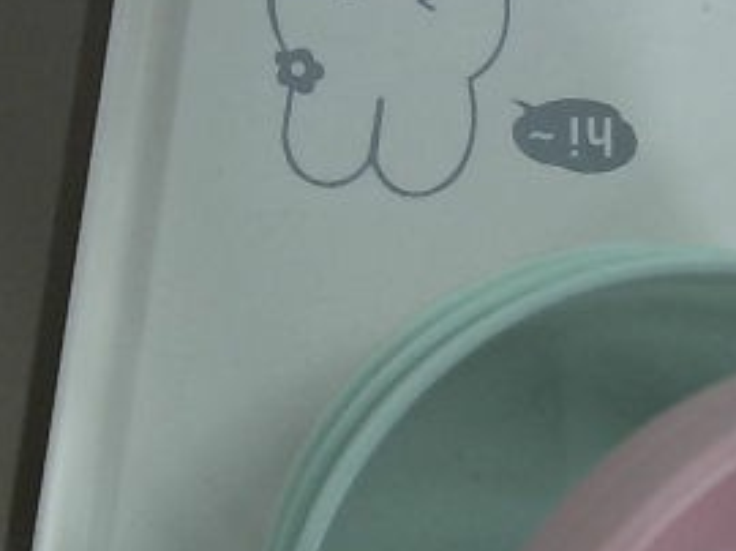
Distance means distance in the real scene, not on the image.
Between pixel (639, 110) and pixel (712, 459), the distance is 128 mm.
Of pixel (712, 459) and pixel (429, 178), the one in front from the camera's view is pixel (712, 459).
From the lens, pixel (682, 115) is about 286 mm away.
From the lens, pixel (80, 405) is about 264 mm away.
